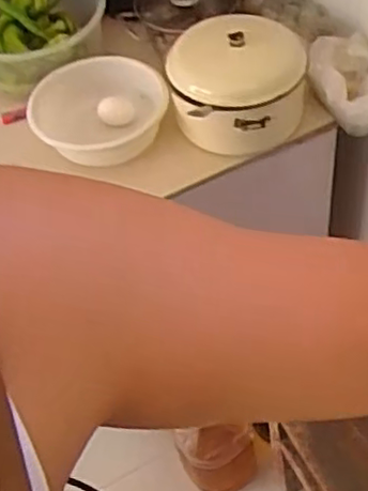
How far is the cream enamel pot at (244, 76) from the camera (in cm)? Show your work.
Edge pixels: (164, 68), (307, 68)
Real size ~ 20.2 cm
Apparent size = 307 - 164 = 143 px
Focal length ~ 690 px
Distance = focal length * real size / apparent size = 690 * 20.2 / 143 = 97.5 cm
